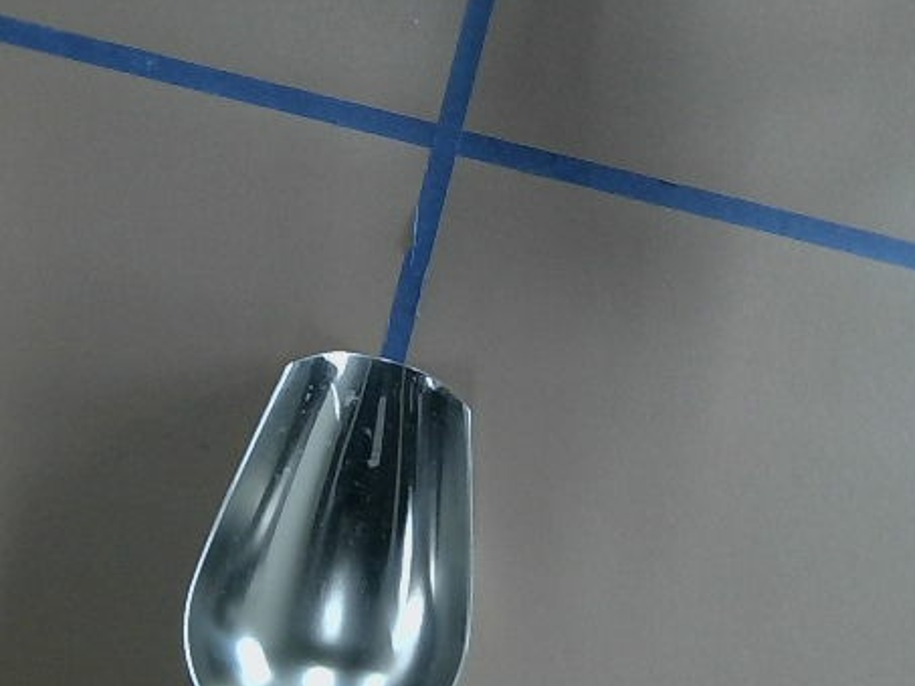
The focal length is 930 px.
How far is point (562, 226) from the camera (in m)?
0.36
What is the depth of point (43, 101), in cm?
36.0
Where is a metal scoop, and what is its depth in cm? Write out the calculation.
Location: (332, 592)
Edge pixels: (184, 631), (467, 639)
Size in the image = sqrt((467 - 184)^2 + (639 - 631)^2) = 283 px
Actual size ≈ 9.9 cm
Distance = focal length * actual size / size in the image = 930 * 9.9 / 283 = 32.5 cm
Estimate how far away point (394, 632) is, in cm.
32.7
